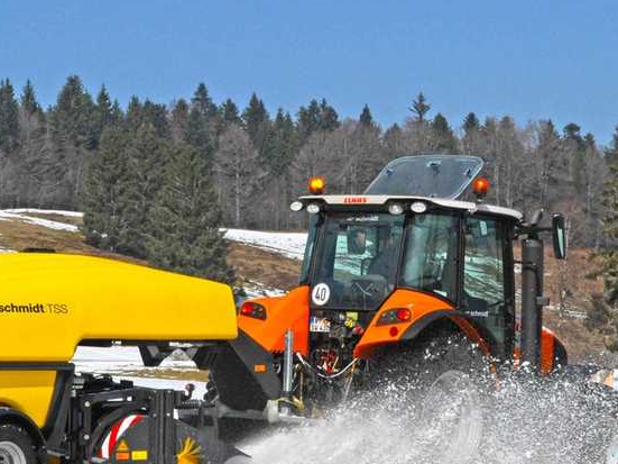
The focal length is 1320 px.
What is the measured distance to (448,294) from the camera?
10.3 m

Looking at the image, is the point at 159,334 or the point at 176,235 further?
the point at 176,235

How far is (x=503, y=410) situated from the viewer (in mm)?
10308

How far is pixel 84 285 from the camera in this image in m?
8.12

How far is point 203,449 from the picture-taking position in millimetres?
8740

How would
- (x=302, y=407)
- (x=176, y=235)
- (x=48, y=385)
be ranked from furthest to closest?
(x=176, y=235), (x=302, y=407), (x=48, y=385)

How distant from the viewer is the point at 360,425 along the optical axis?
9.64m

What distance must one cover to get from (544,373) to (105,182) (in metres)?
69.0

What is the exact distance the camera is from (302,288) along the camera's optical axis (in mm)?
10371

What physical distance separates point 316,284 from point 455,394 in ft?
4.70

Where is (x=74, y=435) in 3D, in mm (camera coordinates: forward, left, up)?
(8457, 1519, -1315)

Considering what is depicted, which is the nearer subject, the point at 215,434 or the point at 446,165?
the point at 215,434

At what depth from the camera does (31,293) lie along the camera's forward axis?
7.81 metres

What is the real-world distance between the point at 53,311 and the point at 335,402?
263 cm

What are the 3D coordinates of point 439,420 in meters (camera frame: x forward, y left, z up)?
(9.87, -0.97, -1.41)

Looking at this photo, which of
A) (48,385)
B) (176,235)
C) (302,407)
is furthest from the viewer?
(176,235)

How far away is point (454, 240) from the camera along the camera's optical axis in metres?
10.4

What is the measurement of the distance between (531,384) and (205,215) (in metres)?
54.7

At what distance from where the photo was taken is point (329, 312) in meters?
10.3

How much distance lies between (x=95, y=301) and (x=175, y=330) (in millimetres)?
707

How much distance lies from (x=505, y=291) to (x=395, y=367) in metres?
1.57

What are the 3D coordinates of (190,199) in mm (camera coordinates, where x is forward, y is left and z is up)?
(64863, 5859, 1602)

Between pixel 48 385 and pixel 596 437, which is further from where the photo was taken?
pixel 596 437
